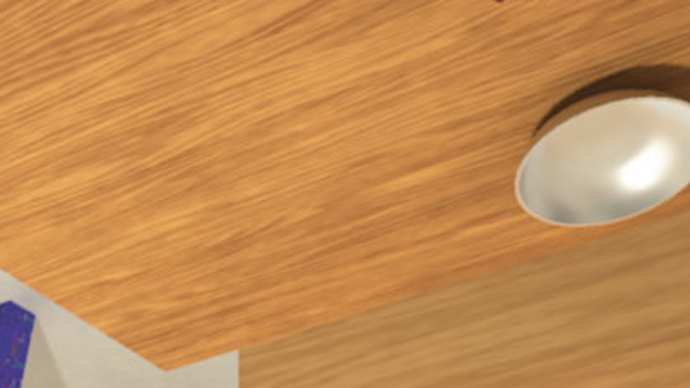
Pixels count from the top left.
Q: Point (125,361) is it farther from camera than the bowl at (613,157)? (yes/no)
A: Yes
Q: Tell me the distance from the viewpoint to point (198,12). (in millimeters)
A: 444 millimeters
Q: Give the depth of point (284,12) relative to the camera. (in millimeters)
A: 450 millimeters
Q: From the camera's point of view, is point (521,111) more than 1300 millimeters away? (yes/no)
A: No
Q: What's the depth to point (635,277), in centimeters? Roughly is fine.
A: 84 centimeters
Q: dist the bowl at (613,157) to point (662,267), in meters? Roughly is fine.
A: 0.30 meters
